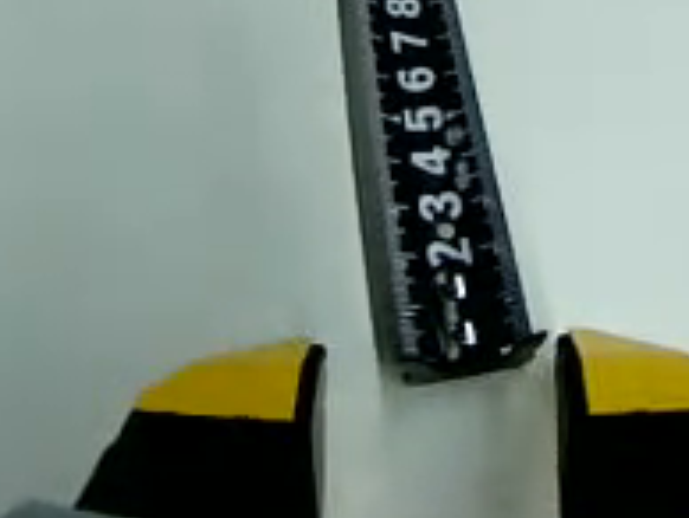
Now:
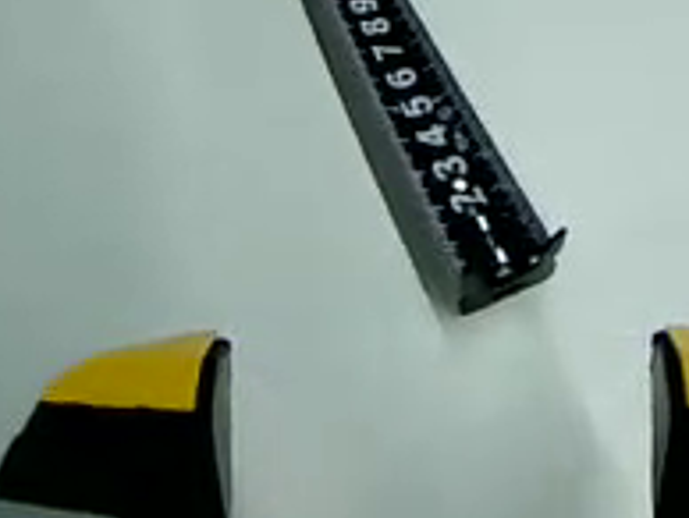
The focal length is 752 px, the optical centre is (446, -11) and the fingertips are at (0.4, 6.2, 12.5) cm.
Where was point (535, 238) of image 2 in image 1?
[514, 326]
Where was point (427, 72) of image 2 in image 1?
[448, 78]
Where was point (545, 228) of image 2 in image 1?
[528, 319]
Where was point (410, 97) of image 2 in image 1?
[418, 105]
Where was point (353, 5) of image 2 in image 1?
out of view
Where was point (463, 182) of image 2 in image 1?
[451, 229]
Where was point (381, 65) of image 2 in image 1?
[396, 58]
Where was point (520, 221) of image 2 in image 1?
[502, 298]
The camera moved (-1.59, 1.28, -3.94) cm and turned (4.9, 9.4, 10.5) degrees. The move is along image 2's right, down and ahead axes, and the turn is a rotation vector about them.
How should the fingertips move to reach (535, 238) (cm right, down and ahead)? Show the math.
In image 1: (514, 326)
Lens distortion: large, but it mostly cancels out here
With the camera's turn undone = (514, 326) rotated by (-4.9, -9.4, -10.5) degrees = (460, 395)
Disparity in y = 395 - 238 = 157 px
Pixels from centre = 395 - (-11) = 406 px
Depth = (focal length * move down - pixels from centre * move ahead) / disparity = (752 * 1.28 - 406 * (-3.94)) / 157 = (962.56 - (-1599.64)) / 157 = 2562.2 / 157 = 16.3 cm
Right of the camera ≈ 2.0 cm
Down from the camera ≈ 5.7 cm
Offset = (right, down, depth) - fingertips = (2.0, 5.7, 16.3) - (0.4, 6.2, 12.5) = (1.6, -0.5, 3.8) cm
Between the fingers? no
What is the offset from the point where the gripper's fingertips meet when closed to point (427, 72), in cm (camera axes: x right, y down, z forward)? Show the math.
In image 1: (448, 78)
Lens distortion: small
With the camera's turn undone = (448, 78) rotated by (-4.9, -9.4, -10.5) degrees = (346, 155)
Disparity in y = 155 - 72 = 83 px
Pixels from centre = 155 - (-11) = 166 px
Depth = (focal length * move down - pixels from centre * move ahead) / disparity = (752 * 1.28 - 166 * (-3.94)) / 83 = (962.56 - (-654.04)) / 83 = 1616.6 / 83 = 19.5 cm
Right of the camera = (x - centre x) * depth / focal length = (427 - 446) * 19.5 / 752 = -0.5 cm
Down from the camera = (y - centre y) * depth / focal length = (72 - (-11)) * 19.5 / 752 = 2.2 cm
Offset = (right, down, depth) - fingertips = (-0.5, 2.2, 19.5) - (0.4, 6.2, 12.5) = (-0.9, -4.0, 7.0) cm
Between the fingers? no
